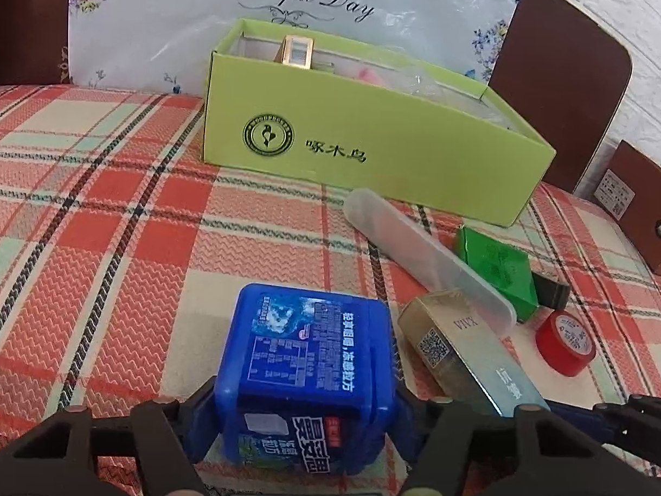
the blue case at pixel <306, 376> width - 5.3 cm
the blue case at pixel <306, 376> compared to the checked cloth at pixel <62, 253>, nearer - the blue case
